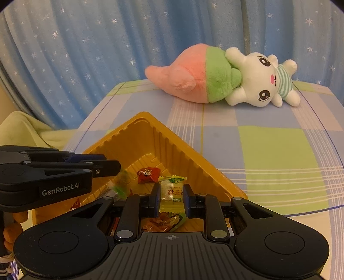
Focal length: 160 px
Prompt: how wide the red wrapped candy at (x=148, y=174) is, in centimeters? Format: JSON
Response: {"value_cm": 2.4}

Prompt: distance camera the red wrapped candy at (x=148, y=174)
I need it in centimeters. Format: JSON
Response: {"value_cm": 23.9}

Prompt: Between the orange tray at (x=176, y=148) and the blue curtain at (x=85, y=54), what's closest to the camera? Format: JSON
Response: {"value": "orange tray"}

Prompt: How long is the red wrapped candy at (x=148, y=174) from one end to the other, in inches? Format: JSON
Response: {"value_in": 1.4}

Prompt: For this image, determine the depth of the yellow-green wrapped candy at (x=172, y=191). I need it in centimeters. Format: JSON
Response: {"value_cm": 14.0}

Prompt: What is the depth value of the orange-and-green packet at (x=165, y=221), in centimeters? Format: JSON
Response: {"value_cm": 18.4}

